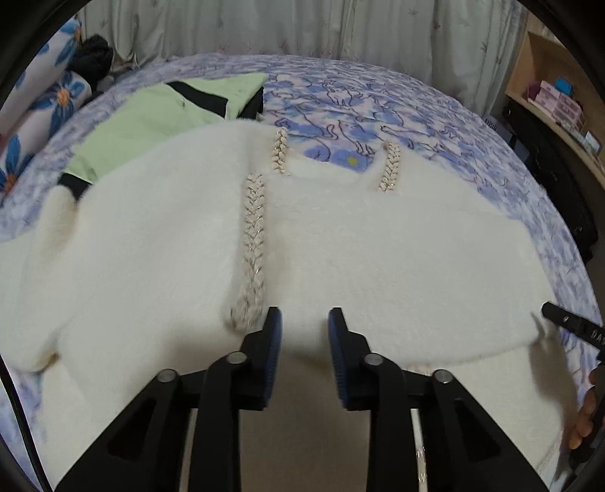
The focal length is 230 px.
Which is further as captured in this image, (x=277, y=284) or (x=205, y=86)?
(x=205, y=86)

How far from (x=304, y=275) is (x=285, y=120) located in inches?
10.58

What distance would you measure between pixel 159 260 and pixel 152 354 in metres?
0.063

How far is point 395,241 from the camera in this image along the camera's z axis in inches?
6.76

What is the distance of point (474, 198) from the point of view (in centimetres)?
24.8

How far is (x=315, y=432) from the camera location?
99 mm

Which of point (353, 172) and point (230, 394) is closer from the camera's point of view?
point (230, 394)

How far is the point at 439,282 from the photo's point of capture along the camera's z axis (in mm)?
157

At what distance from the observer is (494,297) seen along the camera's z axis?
0.516ft

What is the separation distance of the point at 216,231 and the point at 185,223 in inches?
1.05

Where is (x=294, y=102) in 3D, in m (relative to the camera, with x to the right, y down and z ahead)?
(-0.012, -0.274, 0.349)

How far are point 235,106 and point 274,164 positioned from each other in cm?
10.1

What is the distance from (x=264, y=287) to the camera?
0.437ft

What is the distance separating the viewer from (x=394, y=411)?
5.3cm

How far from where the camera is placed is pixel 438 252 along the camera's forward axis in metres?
0.174

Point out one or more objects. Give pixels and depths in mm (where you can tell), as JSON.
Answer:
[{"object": "fluffy white garment", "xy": [378, 246], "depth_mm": 166}, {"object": "blue floral blanket", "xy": [378, 98], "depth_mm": 431}, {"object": "shelf", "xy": [533, 58]}]

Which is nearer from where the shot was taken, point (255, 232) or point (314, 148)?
point (255, 232)

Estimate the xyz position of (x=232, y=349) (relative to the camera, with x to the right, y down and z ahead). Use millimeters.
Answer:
(-37, 50, 114)
